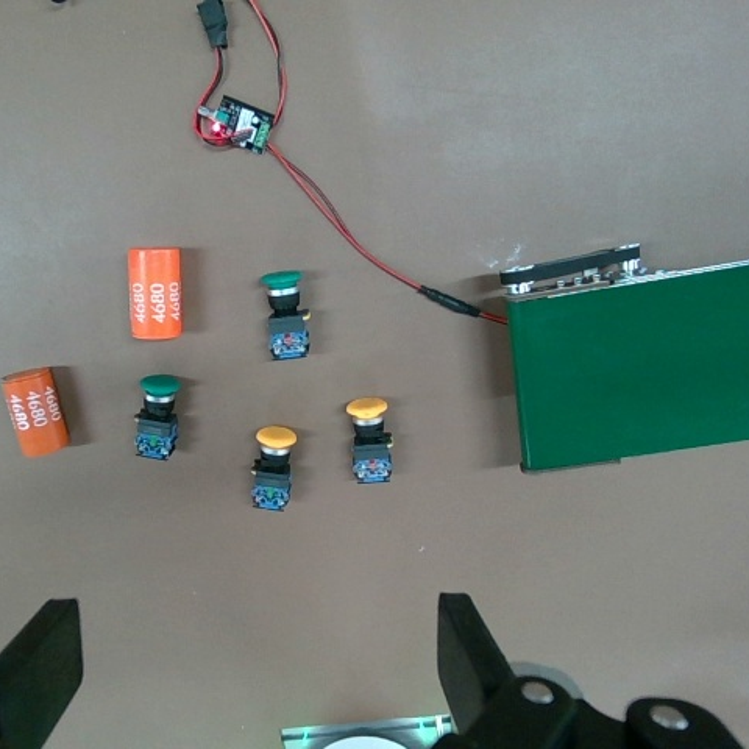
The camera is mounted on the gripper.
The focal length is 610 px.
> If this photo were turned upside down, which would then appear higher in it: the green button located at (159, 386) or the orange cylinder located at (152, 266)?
The green button.
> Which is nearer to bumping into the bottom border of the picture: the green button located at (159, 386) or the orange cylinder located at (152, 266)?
The green button.
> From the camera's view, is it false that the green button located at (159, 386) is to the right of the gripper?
Yes.
